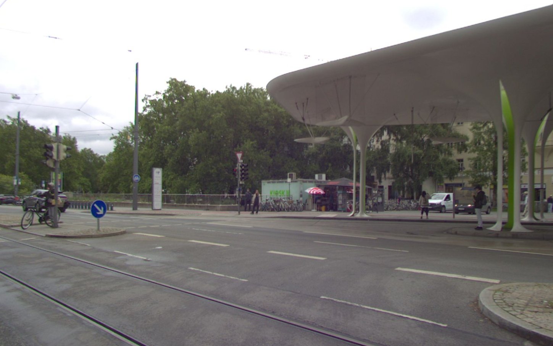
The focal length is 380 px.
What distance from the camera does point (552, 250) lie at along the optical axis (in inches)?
417

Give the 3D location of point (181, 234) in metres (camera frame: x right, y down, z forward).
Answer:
(-3.16, 1.98, 12.56)

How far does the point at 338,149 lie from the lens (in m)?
57.5

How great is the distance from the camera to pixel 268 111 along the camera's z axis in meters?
65.8

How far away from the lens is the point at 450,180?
6007cm

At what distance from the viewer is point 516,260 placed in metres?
8.52

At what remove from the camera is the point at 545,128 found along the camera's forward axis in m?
22.2

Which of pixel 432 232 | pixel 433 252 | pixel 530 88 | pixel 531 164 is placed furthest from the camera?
pixel 531 164

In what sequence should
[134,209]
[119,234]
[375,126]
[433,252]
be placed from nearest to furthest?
[433,252] → [119,234] → [375,126] → [134,209]

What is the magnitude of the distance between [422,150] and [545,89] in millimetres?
35718

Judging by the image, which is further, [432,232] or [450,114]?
[450,114]

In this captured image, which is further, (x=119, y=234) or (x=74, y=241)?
(x=119, y=234)

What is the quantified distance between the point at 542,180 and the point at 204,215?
20837mm

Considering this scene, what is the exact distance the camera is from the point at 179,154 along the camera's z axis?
67.2m

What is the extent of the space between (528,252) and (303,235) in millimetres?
6831

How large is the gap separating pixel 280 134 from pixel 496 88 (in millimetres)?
52845

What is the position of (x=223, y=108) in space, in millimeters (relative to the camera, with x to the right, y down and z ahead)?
(-10078, -11692, 71609)

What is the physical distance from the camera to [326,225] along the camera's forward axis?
1901 cm

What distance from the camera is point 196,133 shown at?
61.9 m

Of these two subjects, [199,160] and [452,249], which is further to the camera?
[199,160]

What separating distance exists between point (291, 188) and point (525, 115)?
22.0 metres

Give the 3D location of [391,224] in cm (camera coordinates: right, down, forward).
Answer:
(604, 265, 1995)

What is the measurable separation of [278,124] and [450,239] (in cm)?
5415
